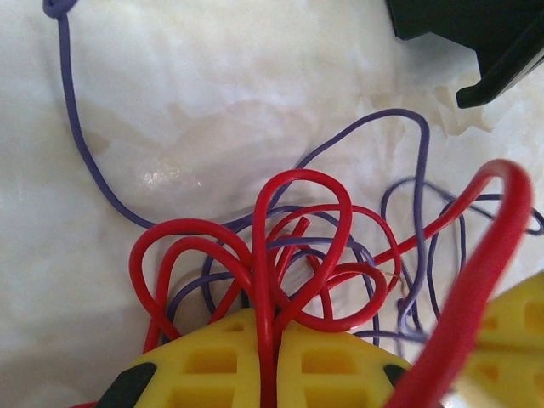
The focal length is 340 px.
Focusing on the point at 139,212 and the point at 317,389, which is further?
the point at 139,212

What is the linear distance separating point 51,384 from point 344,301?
3.48 inches

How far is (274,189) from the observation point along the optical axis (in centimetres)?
8.2

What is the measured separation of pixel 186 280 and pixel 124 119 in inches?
1.70

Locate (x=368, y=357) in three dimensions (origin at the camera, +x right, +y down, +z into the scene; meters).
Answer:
(0.020, 0.030, 0.066)

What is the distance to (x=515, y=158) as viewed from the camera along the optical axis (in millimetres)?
169

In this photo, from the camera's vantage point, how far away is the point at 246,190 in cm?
9.5

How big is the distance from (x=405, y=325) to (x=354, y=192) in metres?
0.062

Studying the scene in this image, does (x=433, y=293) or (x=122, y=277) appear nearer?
(x=122, y=277)

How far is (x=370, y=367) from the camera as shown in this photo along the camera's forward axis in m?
0.063

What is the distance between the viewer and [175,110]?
84mm

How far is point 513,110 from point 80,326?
0.202 metres

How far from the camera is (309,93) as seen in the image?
10.3 centimetres

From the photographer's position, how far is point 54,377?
2.98 inches

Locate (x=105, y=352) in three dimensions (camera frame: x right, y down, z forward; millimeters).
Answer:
(-39, 35, 81)

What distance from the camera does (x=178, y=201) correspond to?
8.6 cm

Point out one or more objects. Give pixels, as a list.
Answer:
- cables (297,221)

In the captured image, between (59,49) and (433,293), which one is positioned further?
(433,293)
